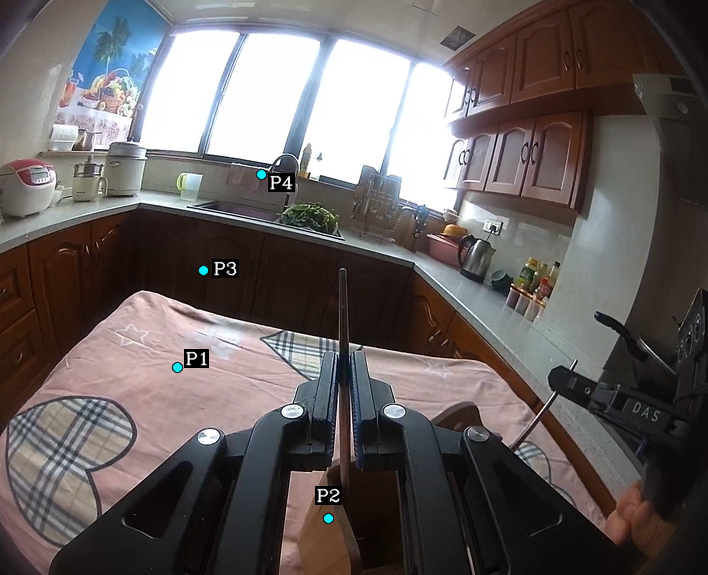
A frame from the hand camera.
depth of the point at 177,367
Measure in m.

0.32

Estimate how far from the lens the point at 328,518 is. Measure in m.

0.11

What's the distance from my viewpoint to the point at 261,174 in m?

1.57

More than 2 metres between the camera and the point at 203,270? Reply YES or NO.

NO

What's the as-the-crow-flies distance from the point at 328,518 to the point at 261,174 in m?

1.77

